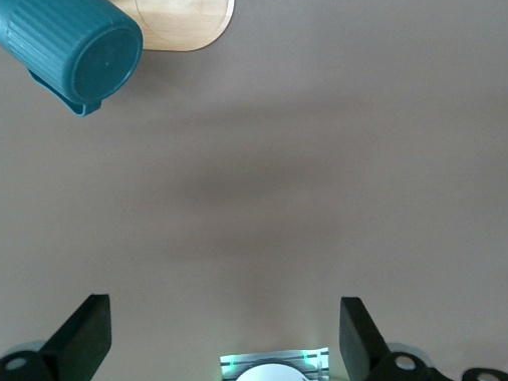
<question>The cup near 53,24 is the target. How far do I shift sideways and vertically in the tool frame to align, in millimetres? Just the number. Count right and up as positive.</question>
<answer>-121, 140</answer>
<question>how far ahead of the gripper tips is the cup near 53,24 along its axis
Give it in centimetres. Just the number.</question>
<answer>10.3</answer>
